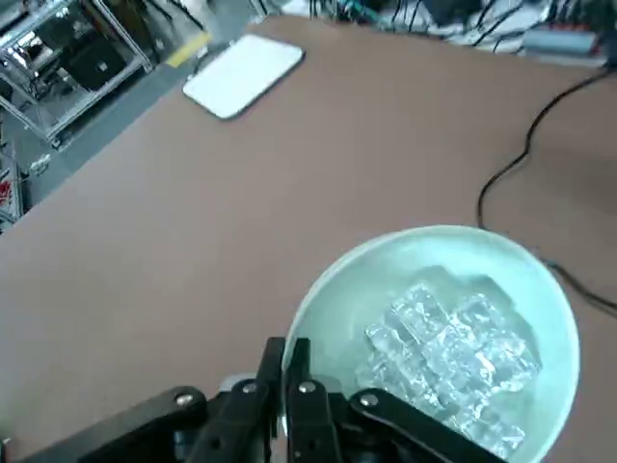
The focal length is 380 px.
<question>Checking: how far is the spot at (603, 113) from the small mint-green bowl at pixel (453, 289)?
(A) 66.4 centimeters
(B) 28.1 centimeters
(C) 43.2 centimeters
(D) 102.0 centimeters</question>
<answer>C</answer>
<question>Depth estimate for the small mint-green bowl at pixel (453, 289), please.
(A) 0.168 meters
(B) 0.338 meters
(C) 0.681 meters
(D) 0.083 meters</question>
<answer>A</answer>
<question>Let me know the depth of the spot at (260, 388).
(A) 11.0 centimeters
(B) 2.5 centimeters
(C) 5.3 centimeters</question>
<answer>A</answer>
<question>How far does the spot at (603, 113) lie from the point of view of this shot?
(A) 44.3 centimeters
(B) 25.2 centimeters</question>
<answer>A</answer>
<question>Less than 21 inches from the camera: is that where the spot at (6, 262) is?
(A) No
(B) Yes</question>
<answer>A</answer>
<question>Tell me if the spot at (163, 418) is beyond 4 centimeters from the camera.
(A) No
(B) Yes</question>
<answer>B</answer>
